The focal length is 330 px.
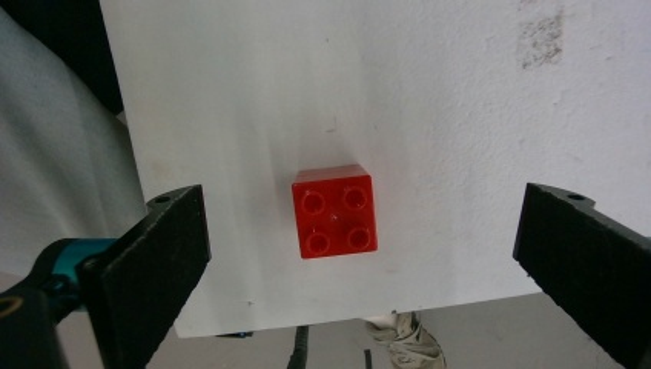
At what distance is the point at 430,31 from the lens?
0.160 meters

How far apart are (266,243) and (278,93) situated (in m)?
0.075

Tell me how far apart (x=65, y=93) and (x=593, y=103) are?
0.343 metres

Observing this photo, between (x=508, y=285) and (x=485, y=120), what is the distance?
0.299 feet

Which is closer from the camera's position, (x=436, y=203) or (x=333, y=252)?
(x=333, y=252)

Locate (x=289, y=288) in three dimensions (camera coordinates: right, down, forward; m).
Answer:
(-0.019, 0.055, 0.176)

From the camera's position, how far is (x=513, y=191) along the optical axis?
0.175 metres

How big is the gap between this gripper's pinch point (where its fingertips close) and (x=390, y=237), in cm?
7.0

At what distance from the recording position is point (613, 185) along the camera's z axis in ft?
0.583

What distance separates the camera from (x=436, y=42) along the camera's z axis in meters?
0.161

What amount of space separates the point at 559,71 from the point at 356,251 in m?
0.139

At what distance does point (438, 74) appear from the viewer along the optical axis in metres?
0.164

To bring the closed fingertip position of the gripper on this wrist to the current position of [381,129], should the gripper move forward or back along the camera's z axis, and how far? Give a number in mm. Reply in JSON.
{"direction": "forward", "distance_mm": 53}

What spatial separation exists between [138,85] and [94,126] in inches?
5.24

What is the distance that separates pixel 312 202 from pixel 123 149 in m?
0.207

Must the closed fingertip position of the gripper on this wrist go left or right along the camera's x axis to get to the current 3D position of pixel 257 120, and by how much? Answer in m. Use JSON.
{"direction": "left", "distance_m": 0.042}

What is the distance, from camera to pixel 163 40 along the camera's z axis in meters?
0.154

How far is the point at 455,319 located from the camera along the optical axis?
731mm

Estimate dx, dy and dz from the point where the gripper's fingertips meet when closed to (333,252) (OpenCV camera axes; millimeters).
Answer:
(-5, 21, 20)

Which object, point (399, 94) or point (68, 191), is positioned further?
point (68, 191)

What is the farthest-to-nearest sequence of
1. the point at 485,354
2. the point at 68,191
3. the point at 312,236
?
the point at 485,354 → the point at 68,191 → the point at 312,236

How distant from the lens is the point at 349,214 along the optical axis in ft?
0.430

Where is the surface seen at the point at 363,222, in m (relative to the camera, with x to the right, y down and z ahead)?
(0.015, 0.015, 0.132)

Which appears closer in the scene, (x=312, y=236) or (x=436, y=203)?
(x=312, y=236)

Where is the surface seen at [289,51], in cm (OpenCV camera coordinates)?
(-1.7, -6.3, 15.8)

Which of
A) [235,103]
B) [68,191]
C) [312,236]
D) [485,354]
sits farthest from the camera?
[485,354]

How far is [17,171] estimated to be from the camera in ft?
0.779
